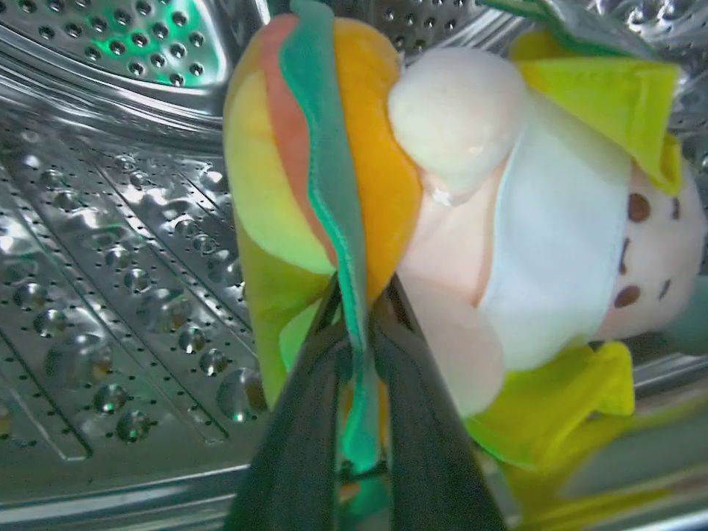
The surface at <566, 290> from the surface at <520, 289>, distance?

The direct distance between the surface at <566, 290> and the surface at <520, 289> works out to 1.6 cm.

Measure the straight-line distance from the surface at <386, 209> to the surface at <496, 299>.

The surface at <386, 209> and the surface at <496, 299> sit about 4.2 cm from each other.

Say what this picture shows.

A gripper reaches toward colorful plush items lying inside a shiny, perforated metal drum.

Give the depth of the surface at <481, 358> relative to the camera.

The surface at <481, 358> has a depth from the camera of 9.7 cm.

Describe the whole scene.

Soft plush items in orange, yellow, green, white and pale pink lie inside a shiny metal drum with holes and raised bumps. Two dark gripper fingers reach in from the bottom, around a green strip of fabric. A patch of green light shows on the metal at the upper left.

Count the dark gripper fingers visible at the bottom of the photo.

There are two dark gripper fingers.

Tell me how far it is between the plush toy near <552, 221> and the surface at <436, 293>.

The distance separating the plush toy near <552, 221> and the surface at <436, 293> is roughly 3.8 cm.

